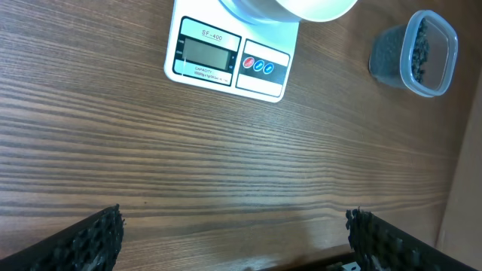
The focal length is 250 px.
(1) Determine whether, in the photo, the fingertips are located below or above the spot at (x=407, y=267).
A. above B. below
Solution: A. above
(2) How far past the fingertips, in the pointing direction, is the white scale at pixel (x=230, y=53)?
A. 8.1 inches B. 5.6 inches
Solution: A. 8.1 inches
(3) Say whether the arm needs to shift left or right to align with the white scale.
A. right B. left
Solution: B. left
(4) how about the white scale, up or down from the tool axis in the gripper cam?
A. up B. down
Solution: A. up
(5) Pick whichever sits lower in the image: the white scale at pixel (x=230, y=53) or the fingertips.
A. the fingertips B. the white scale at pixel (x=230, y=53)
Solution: A. the fingertips
